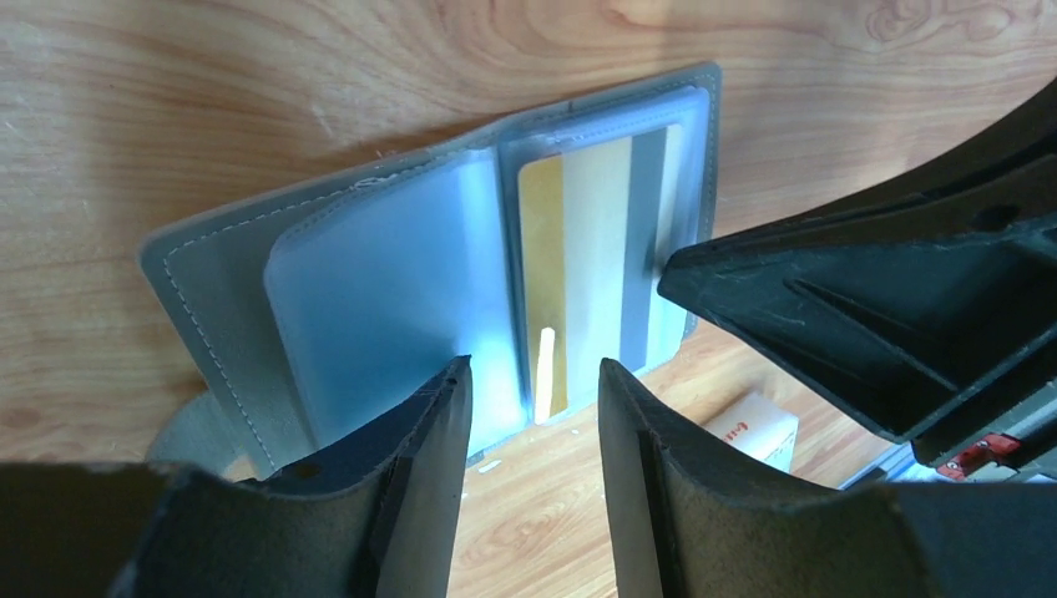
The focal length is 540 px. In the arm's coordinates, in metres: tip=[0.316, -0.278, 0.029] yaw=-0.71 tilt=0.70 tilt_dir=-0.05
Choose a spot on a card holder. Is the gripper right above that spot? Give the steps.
Card holder: at (483, 246)
Going straight down, the gripper lands at: (520, 356)
Gap right in the image ~ -0.010 m
Gap up in the image ~ 0.035 m
Image right, in the arm's axes = (cos(yaw), sin(yaw)) = (cos(-0.71), sin(-0.71)) = (0.758, -0.652)
Image up, in the arm's axes = (-sin(yaw), cos(yaw)) = (0.652, 0.758)
Move = gap right * image right + gap up * image up = -0.010 * (0.758, -0.652) + 0.035 * (0.652, 0.758) = (0.015, 0.033) m
New position = tip + move = (0.316, -0.278) + (0.015, 0.033) = (0.331, -0.245) m
Length of the move = sqrt(0.015**2 + 0.033**2) = 0.036 m
Lined up (within 0.02 m)? 0.036 >= 0.02, so no
